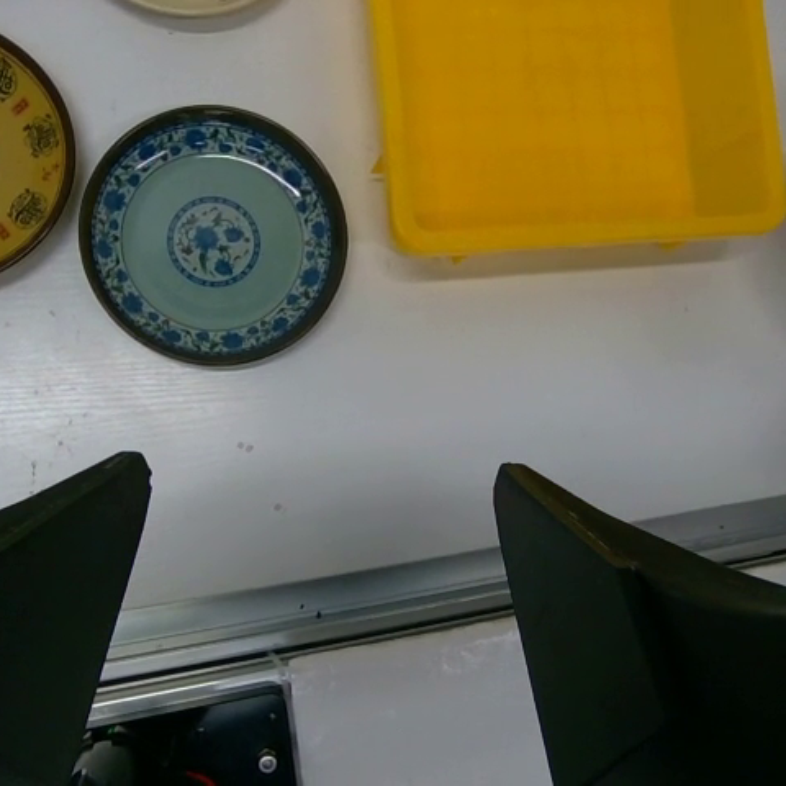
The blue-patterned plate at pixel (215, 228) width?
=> Around 15.0 cm
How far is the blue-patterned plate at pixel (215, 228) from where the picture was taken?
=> Around 37.9 cm
